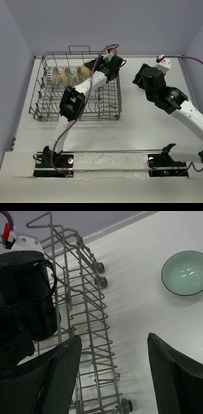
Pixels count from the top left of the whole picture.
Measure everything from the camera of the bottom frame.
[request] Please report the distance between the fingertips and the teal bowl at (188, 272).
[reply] Distance from the claw tips to the teal bowl at (188, 272) is estimated at 0.371 m.
